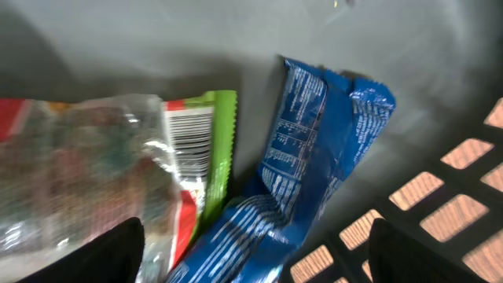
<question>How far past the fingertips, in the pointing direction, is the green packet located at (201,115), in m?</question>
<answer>About 0.037 metres.</answer>
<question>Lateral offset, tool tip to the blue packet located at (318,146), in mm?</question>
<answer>31 millimetres right.</answer>
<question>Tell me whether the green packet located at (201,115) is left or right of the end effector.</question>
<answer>Left.</answer>
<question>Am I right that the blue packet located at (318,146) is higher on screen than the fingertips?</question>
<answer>Yes.</answer>
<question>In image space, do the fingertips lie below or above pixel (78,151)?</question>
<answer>Below.</answer>
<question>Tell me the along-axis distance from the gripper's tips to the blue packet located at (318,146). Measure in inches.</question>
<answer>About 1.3 inches.</answer>
